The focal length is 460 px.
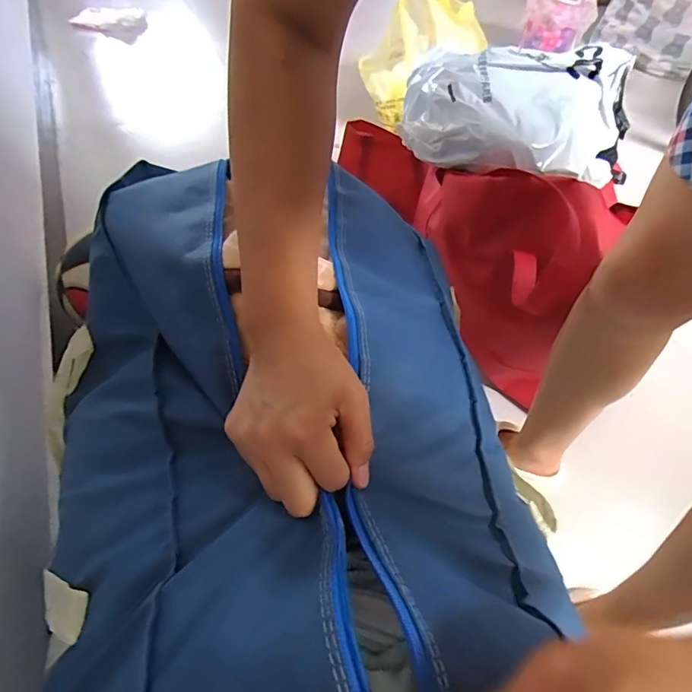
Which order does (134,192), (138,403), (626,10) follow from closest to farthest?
(138,403)
(134,192)
(626,10)

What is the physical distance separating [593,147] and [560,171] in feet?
0.27

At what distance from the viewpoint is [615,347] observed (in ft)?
1.75

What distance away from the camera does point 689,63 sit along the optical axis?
176.1 cm

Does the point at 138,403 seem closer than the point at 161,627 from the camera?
No

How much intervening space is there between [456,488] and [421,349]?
4.43 inches

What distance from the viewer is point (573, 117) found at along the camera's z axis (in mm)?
636

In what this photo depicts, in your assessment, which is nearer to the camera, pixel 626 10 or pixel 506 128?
pixel 506 128

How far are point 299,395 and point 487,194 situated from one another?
473 mm

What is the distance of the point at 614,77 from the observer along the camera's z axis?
0.67m

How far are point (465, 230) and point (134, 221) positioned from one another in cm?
45.5

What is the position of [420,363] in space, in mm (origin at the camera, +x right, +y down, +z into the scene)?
(59, 14, 369)

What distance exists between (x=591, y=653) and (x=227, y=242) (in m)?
0.34

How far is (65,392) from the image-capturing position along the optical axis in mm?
454

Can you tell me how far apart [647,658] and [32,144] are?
1244 mm

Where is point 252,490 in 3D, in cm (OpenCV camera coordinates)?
(-6.1, 9.4, 30.1)

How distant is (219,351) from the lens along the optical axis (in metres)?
0.33

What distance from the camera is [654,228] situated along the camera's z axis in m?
0.42

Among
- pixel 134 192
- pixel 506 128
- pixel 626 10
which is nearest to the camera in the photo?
pixel 134 192

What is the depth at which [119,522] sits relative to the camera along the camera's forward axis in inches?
12.29

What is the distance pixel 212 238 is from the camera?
1.247ft

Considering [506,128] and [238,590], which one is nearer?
[238,590]

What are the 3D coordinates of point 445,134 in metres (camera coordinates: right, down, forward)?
(0.134, -0.286, 0.627)
